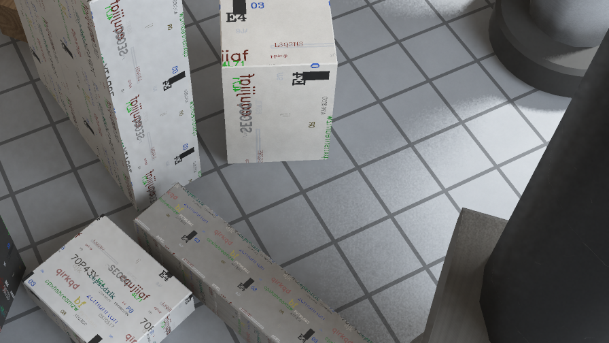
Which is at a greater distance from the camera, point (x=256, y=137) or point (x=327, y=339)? Point (x=256, y=137).
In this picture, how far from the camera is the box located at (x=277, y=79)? 595 mm.
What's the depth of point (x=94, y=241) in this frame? 601 mm.
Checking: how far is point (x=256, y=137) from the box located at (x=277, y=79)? 67 mm.
